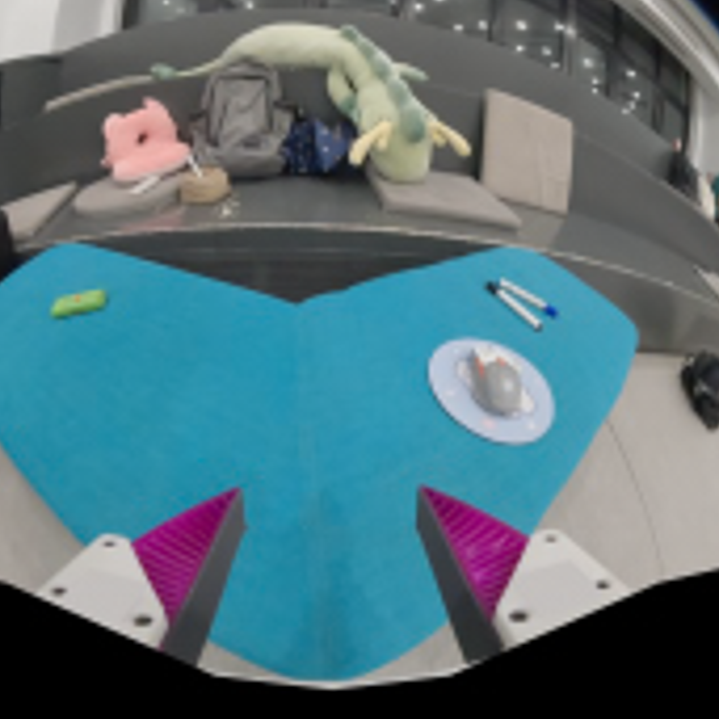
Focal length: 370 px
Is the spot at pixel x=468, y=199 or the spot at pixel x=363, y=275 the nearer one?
That would be the spot at pixel x=363, y=275.

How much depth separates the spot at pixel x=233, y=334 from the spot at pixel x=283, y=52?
Roughly 43.0 cm farther from the camera.

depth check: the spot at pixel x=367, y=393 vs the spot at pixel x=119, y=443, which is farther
It's the spot at pixel x=367, y=393.

